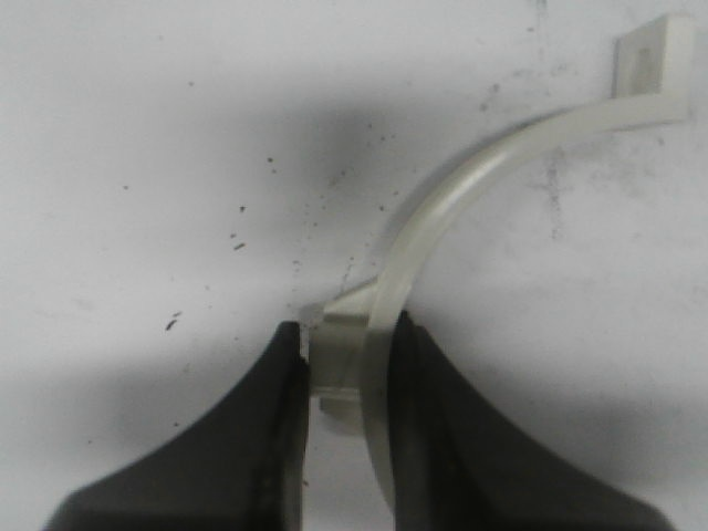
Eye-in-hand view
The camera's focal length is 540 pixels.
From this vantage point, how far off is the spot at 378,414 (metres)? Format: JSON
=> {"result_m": 0.126}
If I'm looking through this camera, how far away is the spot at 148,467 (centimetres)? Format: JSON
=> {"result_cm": 6.7}
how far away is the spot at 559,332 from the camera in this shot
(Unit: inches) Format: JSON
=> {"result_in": 5.3}
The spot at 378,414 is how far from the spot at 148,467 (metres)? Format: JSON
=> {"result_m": 0.068}
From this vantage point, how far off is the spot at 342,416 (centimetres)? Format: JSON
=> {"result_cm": 13.0}
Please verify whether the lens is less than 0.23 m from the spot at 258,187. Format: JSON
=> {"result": true}
